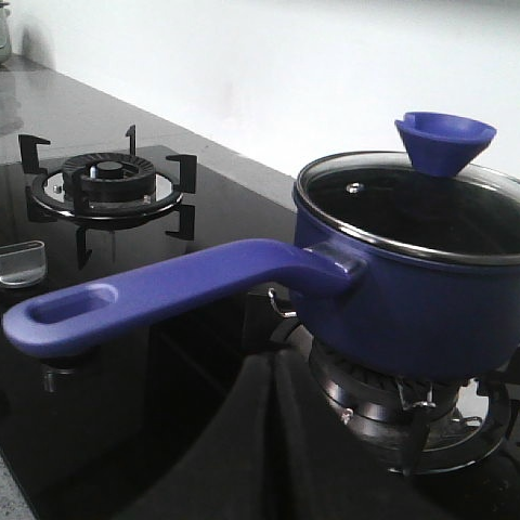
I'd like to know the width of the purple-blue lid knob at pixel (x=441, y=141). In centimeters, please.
4.5 cm
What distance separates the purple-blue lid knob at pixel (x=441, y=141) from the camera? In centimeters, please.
29.4 cm
